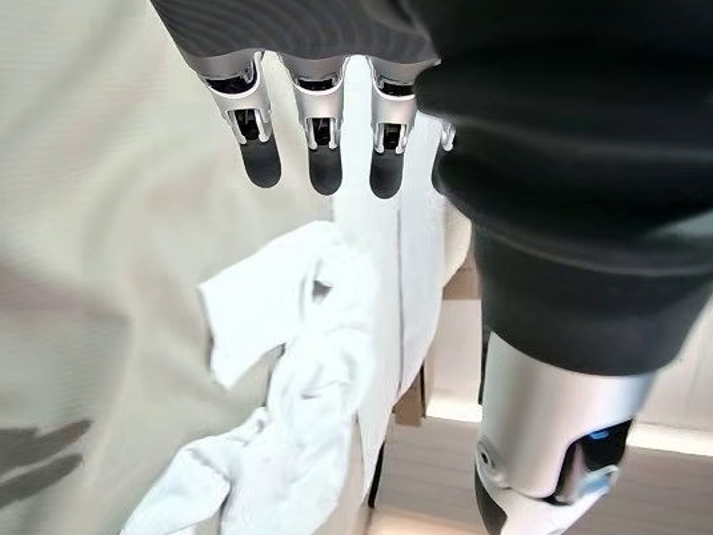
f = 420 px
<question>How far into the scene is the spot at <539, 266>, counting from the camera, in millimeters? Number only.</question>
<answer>62</answer>
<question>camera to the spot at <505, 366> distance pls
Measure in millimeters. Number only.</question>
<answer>73</answer>
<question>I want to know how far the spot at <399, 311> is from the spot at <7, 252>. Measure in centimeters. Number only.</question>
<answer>87.8</answer>
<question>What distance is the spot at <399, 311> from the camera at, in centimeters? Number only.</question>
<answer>104.9</answer>
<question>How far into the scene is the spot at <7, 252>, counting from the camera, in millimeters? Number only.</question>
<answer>237</answer>
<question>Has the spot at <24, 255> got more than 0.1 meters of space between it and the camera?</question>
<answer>Yep.</answer>
